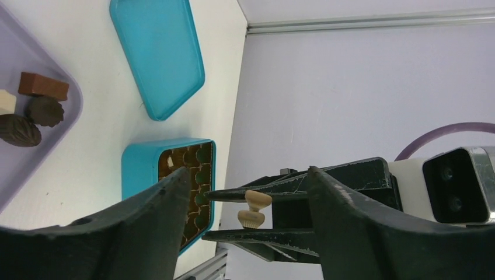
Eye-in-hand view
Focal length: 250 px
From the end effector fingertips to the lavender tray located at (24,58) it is twenty-four centimetres.
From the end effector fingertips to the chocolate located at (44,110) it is twenty-two centimetres.
